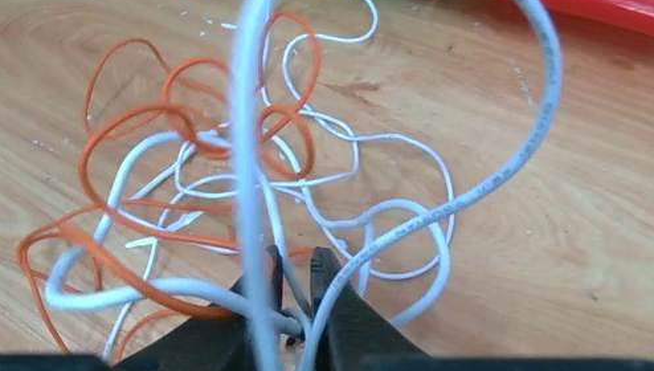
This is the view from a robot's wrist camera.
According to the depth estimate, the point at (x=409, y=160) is 23.0 cm from the camera.
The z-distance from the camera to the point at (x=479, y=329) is 19.7 cm.
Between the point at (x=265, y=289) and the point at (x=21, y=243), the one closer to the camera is the point at (x=265, y=289).
